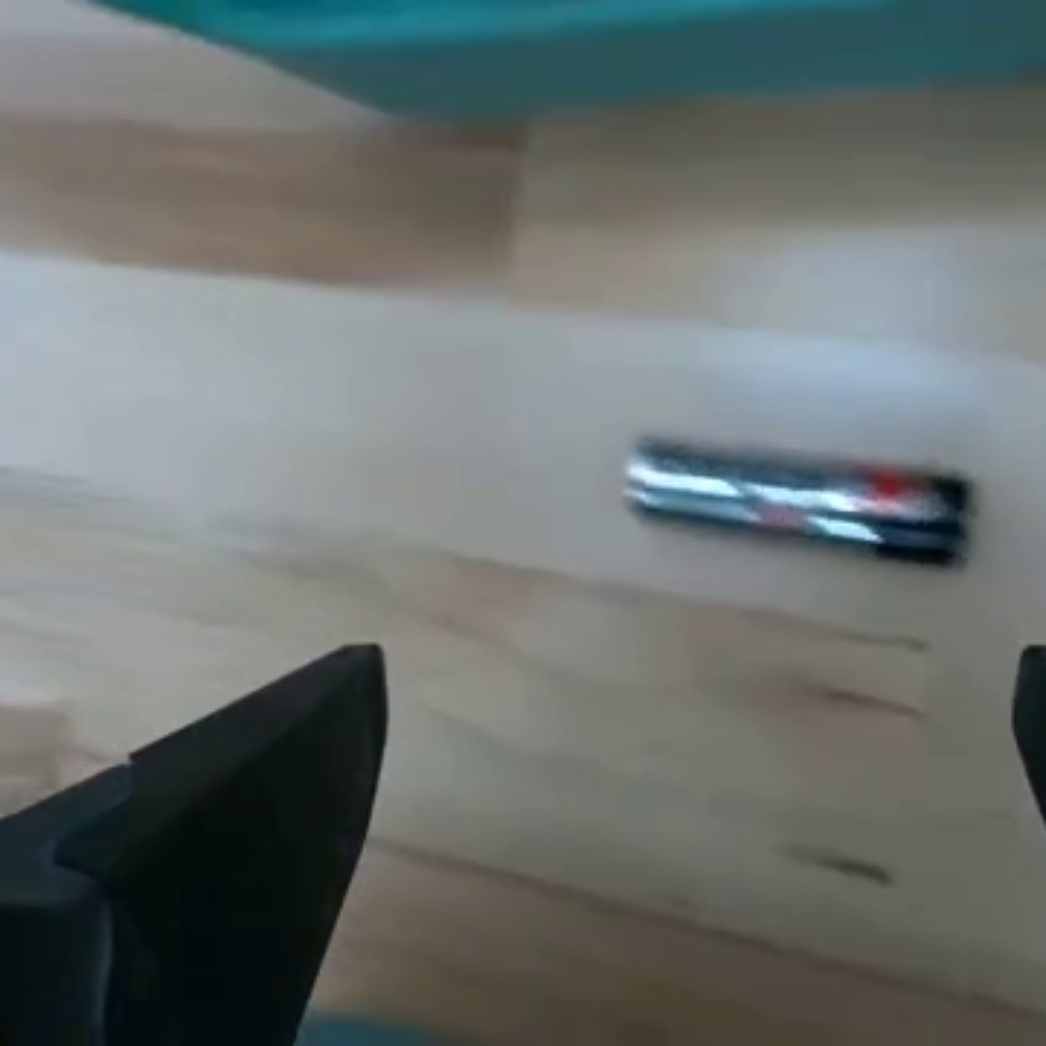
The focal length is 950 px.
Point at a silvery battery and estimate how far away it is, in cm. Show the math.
Location: (797, 501)
Edges: (627, 477), (970, 522)
Span in the image = √((970 - 627)² + (522 - 477)²) = 346 px
True span ≈ 5.4 cm
Depth = focal length × true span / span in the image = 950 × 5.4 / 346 = 14.8 cm
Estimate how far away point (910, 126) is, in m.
0.142
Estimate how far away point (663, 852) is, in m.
0.157
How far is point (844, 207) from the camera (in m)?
0.145
